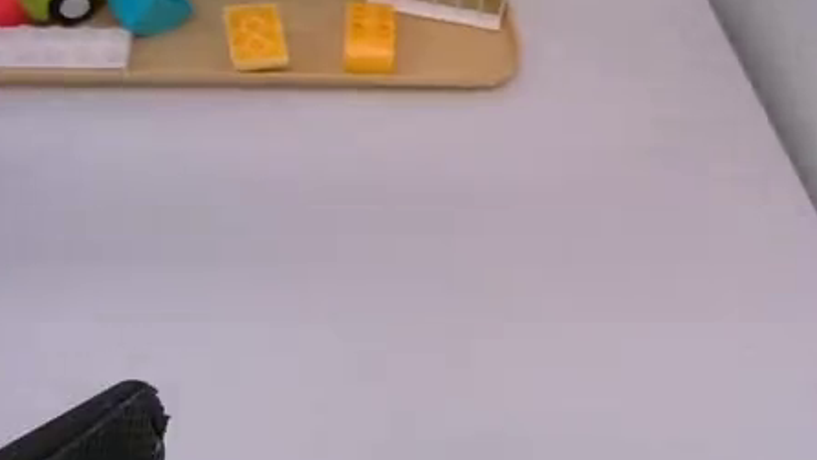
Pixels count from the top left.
Question: Tell the distance of the fingers tips to the yellow block located at [257, 44]. Tell me briefly.
Answer: My estimate: 38.8 cm.

